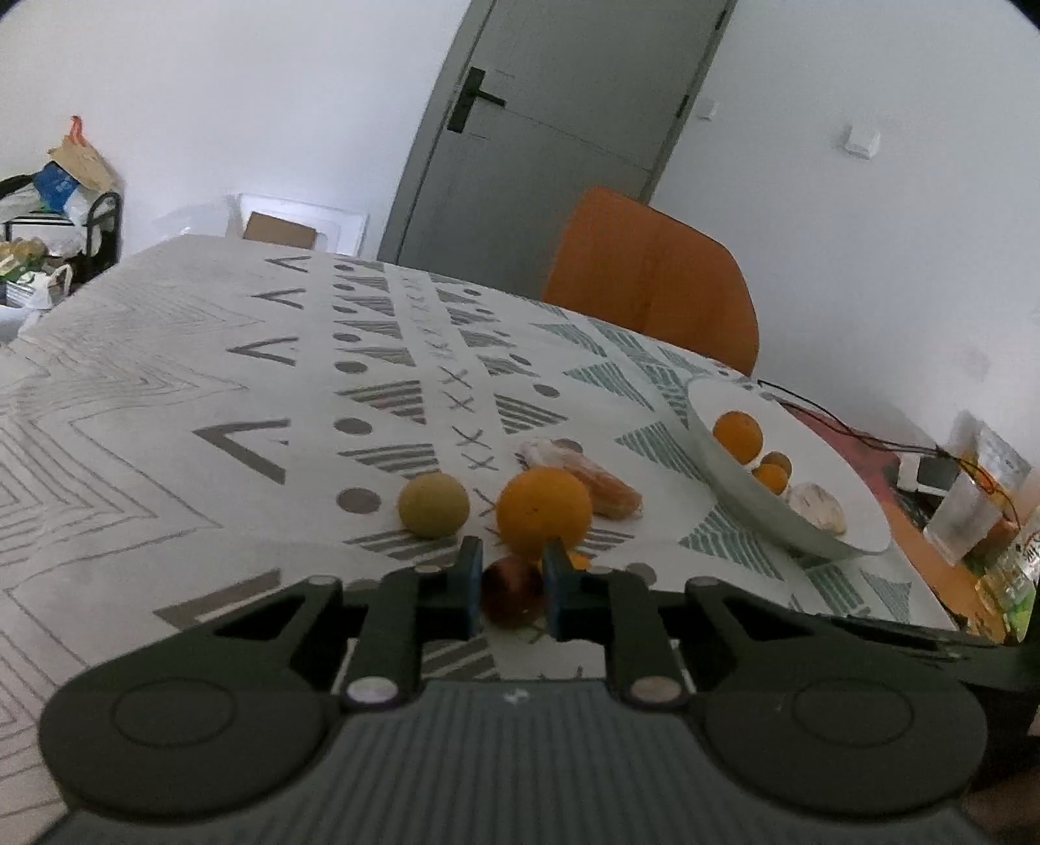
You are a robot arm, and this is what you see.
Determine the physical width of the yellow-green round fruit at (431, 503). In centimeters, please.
2.8 centimetres
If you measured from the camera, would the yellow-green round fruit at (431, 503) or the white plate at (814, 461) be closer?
The yellow-green round fruit, it seems.
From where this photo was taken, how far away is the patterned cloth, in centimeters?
Estimated at 18.6 centimetres.
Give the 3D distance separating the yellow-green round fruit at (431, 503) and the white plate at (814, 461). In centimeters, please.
I'd say 36.0 centimetres.
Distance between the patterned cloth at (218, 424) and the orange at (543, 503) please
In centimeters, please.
approx 14.6 centimetres
